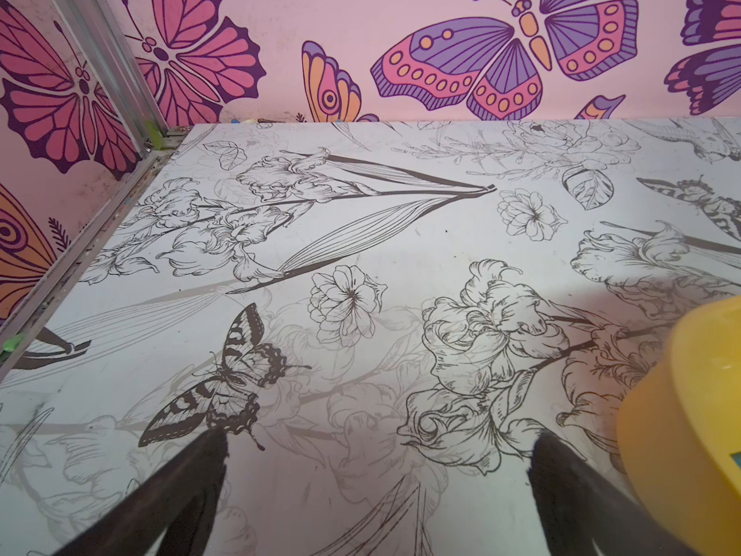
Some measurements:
**Question:** find the forward offset of the yellow tray at [737, 390] from the fingertips along the gripper's pointing direction
Reply in plain English.
**Answer:** Along the tool axis, the yellow tray at [737, 390] sits beyond the tool tip by 65 millimetres.

**Question:** left or right for the yellow tray at [737, 390]
Reply in plain English.
**Answer:** The side of the gripper that the yellow tray at [737, 390] is on is the right.

